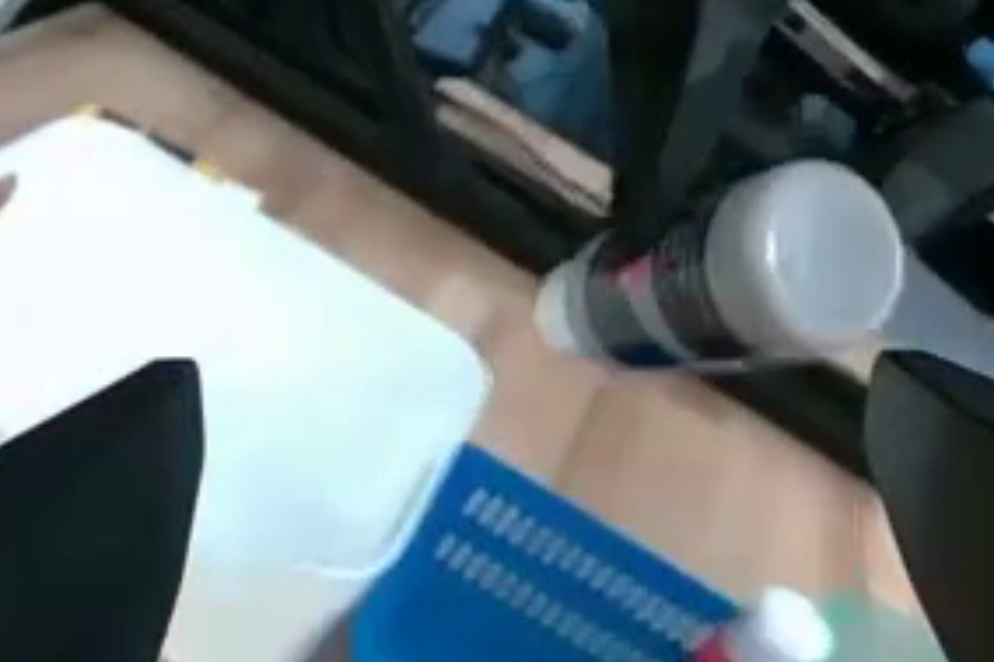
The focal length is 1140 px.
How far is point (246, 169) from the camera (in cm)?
62.0
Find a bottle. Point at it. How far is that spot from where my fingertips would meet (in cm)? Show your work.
Where the fingertips would meet: pixel (567, 420), depth ≈ 10.9 cm
Bottle: pixel (761, 285), depth ≈ 19.8 cm
Forward = object depth - fingertip depth = 19.8 - 10.9 = 8.9 cm
Right of the fingertips ≈ 4.2 cm
Down from the fingertips ≈ -0.8 cm
Straight-line distance = sqrt(forward^2 + right^2 + down^2) = sqrt(8.9^2 + 4.2^2 + (-0.8)^2) = 9.9 cm
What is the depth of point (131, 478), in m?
0.09
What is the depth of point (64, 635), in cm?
7.6
